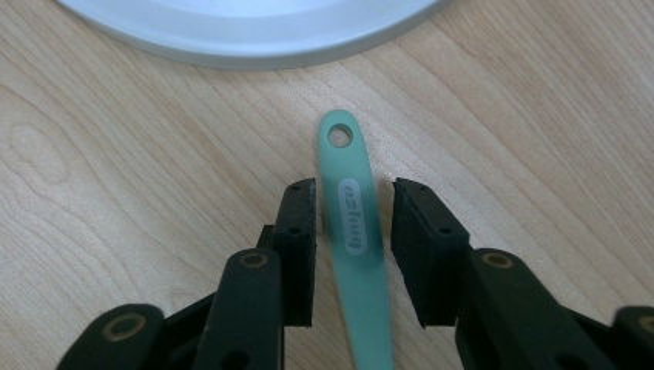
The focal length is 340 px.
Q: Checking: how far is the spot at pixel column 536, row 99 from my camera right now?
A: It's about 4.5 inches away.
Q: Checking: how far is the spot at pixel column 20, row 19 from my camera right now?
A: It's about 4.4 inches away.
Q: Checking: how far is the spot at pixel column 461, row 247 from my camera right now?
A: It's about 2.8 inches away.
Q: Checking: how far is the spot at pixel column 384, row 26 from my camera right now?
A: It's about 4.1 inches away.
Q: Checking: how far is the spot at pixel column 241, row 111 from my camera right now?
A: It's about 4.5 inches away.
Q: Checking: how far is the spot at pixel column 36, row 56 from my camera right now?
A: It's about 4.4 inches away.
